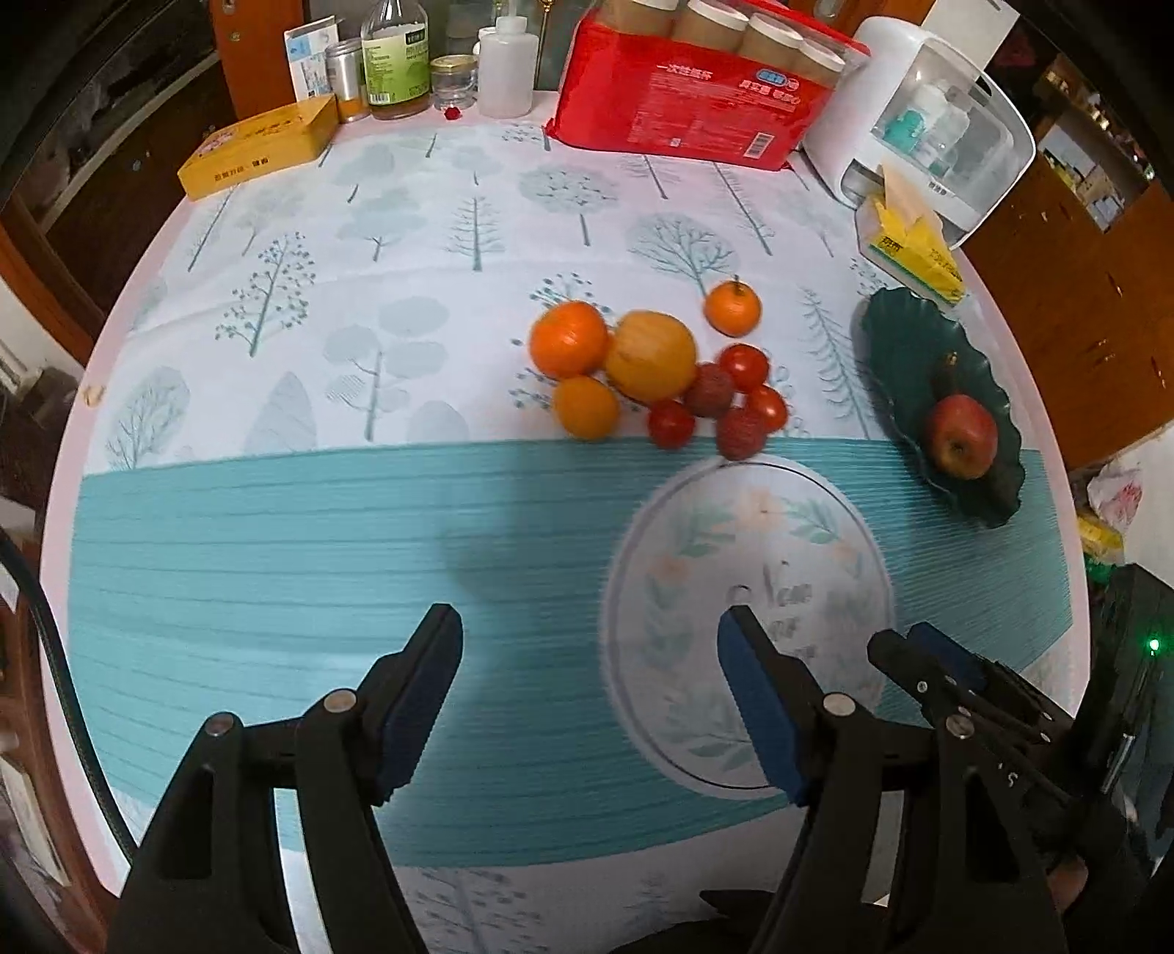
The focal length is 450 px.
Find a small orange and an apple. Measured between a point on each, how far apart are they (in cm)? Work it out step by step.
Small orange: at (569, 339), depth: about 22.6 cm
Apple: at (960, 435), depth: about 24.3 cm
Gap across the image: about 28.5 cm
Depth gap = 24.3 - 22.6 = 1.7 cm
Total distance = sqrt(gap across the image^2 + depth gap^2) = sqrt(28.5^2 + 1.7^2) = 28.6 cm
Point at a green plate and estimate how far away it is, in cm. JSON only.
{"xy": [923, 359], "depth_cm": 32.7}
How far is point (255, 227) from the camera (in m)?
0.267
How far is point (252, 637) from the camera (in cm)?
18.5
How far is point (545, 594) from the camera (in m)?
0.219
